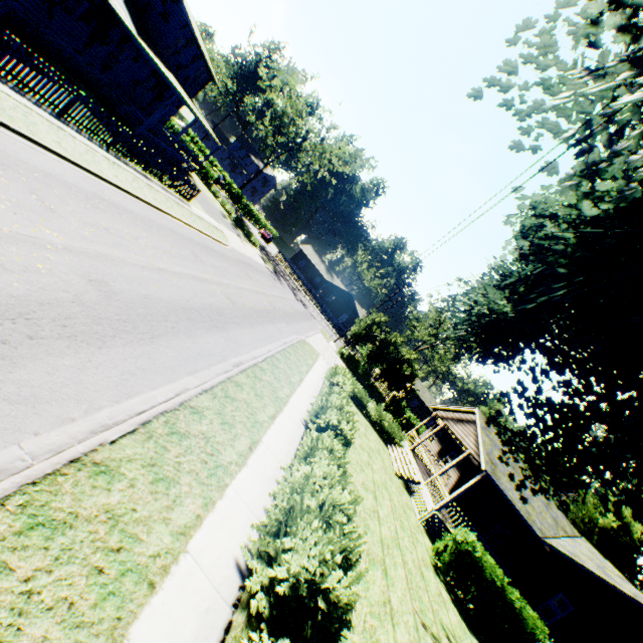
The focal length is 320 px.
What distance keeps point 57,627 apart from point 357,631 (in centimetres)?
624

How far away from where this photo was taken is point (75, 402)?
16.2ft

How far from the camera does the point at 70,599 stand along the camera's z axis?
3.26 m

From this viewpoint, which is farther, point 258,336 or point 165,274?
point 258,336

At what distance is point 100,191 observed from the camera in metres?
11.2

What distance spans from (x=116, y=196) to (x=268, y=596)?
1333 cm

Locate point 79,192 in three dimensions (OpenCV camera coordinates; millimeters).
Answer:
(-7345, -3925, 9773)

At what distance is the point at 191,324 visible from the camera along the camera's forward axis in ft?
33.2

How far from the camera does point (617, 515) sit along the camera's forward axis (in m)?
27.4

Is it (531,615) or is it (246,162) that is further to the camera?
(246,162)

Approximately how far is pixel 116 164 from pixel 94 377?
1297 centimetres

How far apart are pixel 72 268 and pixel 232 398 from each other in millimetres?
4803

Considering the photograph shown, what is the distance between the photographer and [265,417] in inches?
388

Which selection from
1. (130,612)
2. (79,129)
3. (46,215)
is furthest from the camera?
(79,129)

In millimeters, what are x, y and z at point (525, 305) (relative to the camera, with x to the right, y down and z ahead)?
(3776, -288, 5938)

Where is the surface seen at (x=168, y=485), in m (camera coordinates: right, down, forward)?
(-2.46, 2.64, 5.17)

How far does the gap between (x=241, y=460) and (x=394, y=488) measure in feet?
43.3

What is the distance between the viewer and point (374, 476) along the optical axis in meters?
15.8

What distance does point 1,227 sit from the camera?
19.8 ft

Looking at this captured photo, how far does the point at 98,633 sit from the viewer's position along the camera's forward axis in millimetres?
3266

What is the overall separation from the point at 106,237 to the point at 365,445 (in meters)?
16.0

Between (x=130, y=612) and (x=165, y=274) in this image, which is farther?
(x=165, y=274)

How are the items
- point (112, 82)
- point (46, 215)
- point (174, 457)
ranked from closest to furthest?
point (174, 457)
point (46, 215)
point (112, 82)
